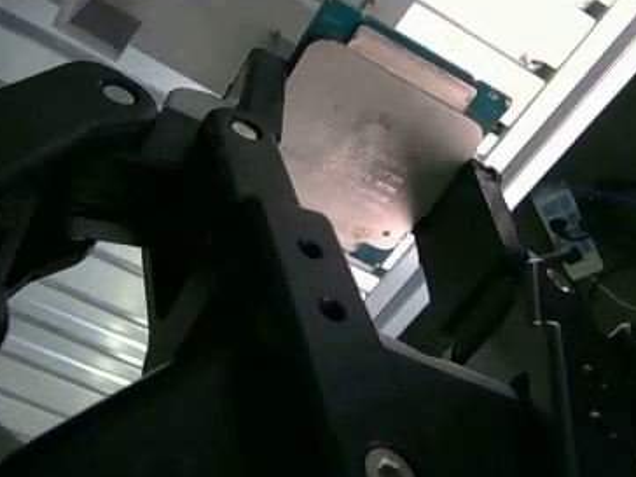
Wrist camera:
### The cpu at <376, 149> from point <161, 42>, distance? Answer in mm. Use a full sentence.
The 3D distance between the cpu at <376, 149> and point <161, 42> comes to 234 mm.

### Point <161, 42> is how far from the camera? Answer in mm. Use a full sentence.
In this image, the depth of point <161, 42> is roughly 344 mm.

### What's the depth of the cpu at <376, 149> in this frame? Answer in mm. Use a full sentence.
The depth of the cpu at <376, 149> is 144 mm.

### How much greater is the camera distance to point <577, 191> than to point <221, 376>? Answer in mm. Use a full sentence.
From the viewpoint, point <577, 191> is farther than point <221, 376> by approximately 1257 mm.

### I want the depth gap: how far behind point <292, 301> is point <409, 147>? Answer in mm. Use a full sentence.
Seen from the camera, point <409, 147> lies further off than point <292, 301> by about 68 mm.

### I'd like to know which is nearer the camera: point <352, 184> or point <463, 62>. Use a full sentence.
Comparing point <352, 184> and point <463, 62>, the smaller distance from the camera belongs to point <352, 184>.

